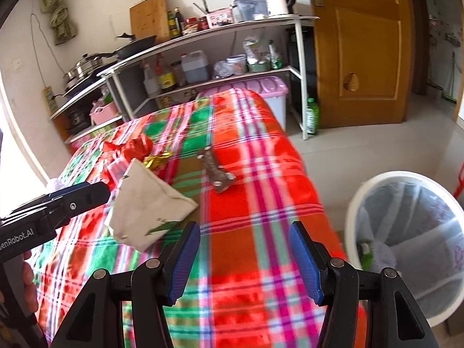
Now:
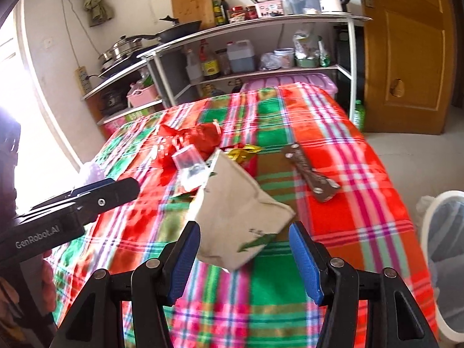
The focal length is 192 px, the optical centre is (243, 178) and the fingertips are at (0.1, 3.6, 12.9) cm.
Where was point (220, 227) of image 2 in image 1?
[133, 218]
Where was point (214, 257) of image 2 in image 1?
[125, 238]
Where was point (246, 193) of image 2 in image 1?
[154, 191]
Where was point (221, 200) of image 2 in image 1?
[134, 197]
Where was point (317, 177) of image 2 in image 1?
[218, 172]
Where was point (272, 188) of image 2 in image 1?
[184, 185]
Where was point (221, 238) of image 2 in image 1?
[133, 226]
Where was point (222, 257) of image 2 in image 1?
[131, 239]
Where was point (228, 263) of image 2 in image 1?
[135, 243]
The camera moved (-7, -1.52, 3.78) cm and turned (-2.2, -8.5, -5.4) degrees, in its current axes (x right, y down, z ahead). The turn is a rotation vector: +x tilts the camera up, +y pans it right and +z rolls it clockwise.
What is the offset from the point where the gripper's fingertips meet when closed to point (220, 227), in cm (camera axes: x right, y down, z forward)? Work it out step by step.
Match in image 1: (133, 218)
Lens distortion: too large to triangulate
Depth by eye ≈ 14.4 cm
Right of the camera = (x - centre x) × depth / focal length = (220 - 243) × 14.4 / 192 = -1.7 cm
Down from the camera = (y - centre y) × depth / focal length = (227 - 178) × 14.4 / 192 = 3.7 cm
From the fingertips = (right, down, depth) - fingertips = (-1.7, 3.7, 14.4) - (0.1, 3.6, 12.9) = (-1.8, 0.1, 1.5) cm
Would closing now pinch that exact spot? maybe
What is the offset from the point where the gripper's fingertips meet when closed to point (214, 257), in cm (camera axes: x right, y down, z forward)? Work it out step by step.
Match in image 1: (125, 238)
Lens distortion: too large to triangulate
Depth by eye ≈ 13.4 cm
Right of the camera ≈ -2.2 cm
Down from the camera ≈ 5.9 cm
From the fingertips = (right, down, depth) - fingertips = (-2.2, 5.9, 13.4) - (0.1, 3.6, 12.9) = (-2.3, 2.3, 0.5) cm
Would closing now pinch that exact spot? no
